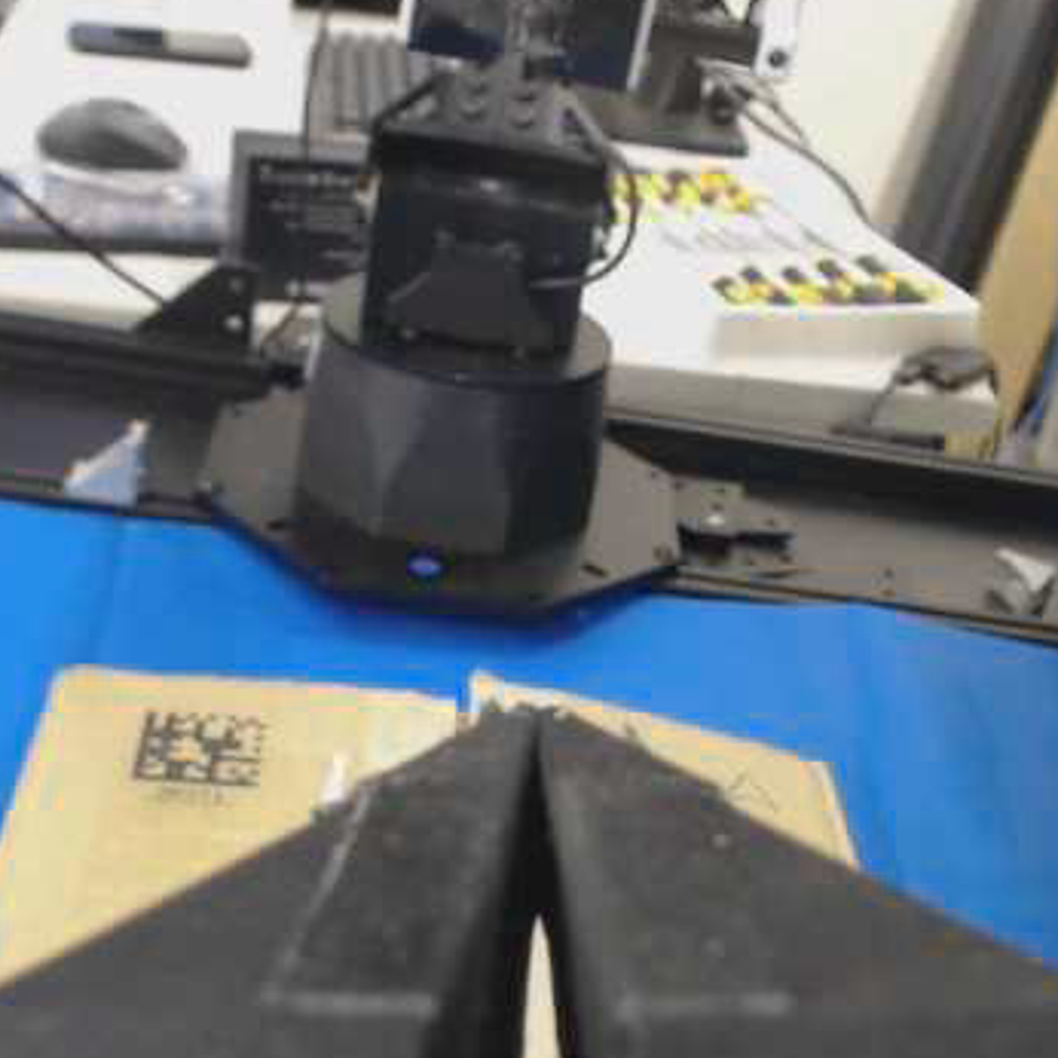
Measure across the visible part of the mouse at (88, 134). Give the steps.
Actual span ≈ 8.3 cm
Endpoints: (41, 134), (175, 134)
Apparent span = 175 - 41 = 134 px
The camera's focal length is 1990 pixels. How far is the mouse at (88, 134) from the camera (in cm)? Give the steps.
Depth = focal length · actual span / apparent span = 1990 · 8.3 / 134 = 123.3 cm
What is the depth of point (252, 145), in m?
1.12
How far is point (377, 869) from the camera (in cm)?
11.5
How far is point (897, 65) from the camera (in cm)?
215.2
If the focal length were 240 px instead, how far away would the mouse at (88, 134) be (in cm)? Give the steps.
Depth = focal length · actual span / apparent span = 240 · 8.3 / 134 = 14.9 cm
